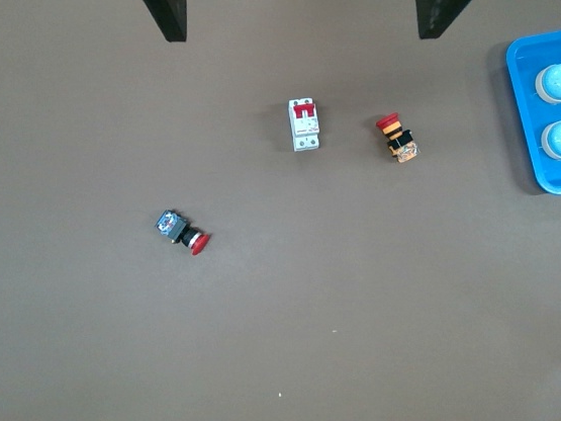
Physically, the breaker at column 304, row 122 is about 0.08 meters in length.
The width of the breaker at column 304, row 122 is 0.04 meters.
